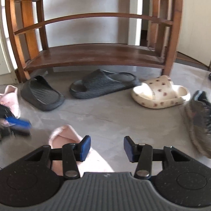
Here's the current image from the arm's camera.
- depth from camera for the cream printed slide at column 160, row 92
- 13.9 inches.
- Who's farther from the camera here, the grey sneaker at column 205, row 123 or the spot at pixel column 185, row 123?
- The spot at pixel column 185, row 123.
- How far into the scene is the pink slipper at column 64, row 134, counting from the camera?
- 9.3 inches.
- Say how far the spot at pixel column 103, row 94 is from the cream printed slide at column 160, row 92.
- 7.6 inches.
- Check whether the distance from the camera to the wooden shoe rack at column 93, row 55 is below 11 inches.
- Nope.
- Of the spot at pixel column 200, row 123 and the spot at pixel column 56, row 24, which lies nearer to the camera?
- The spot at pixel column 200, row 123.
